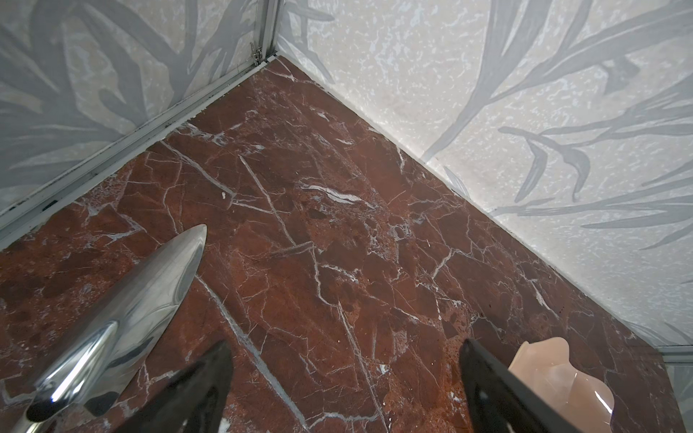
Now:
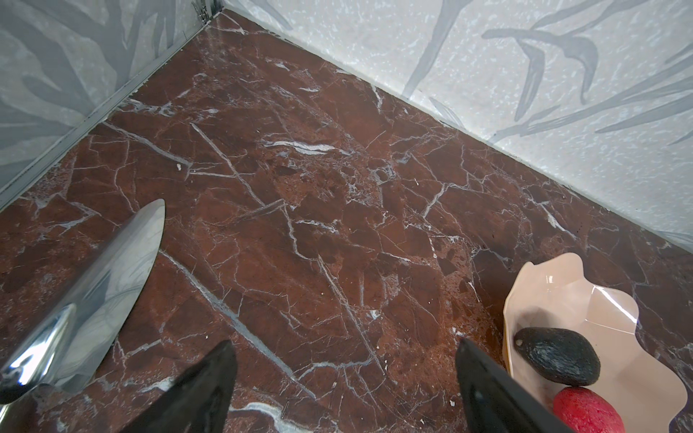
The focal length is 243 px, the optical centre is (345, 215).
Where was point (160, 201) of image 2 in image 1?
[203, 227]
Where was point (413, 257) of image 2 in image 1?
[421, 316]
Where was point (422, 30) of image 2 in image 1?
[449, 113]
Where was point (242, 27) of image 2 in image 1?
[292, 74]
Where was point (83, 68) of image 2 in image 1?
[150, 86]
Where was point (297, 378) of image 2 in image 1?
[308, 426]
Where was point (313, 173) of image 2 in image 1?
[341, 220]
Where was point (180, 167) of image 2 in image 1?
[224, 195]
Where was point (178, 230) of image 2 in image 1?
[215, 258]
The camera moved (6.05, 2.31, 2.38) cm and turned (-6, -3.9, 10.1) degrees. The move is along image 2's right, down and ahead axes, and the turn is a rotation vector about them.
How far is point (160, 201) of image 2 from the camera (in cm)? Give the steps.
Match in image 1: (203, 227)
Lens distortion: small
Corrected for the turn = (203, 227) rotated by (6, 3.9, -10.1) degrees = (227, 224)
Shift in x = 227 - 160 = 67 px
Pixels from centre = 227 - 345 = -118 px
Depth = (focal length × move right - pixels from centre × move ahead) / shift = (243 × 6.05 - (-118) × 2.38) / 67 = (1470.15 - (-280.84)) / 67 = 1750.99 / 67 = 26.1 cm
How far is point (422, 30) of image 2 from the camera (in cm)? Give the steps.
Match in image 1: (449, 113)
Lens distortion: small, but non-square pixels can throw off triangulation
Depth ≈ 39.6 cm
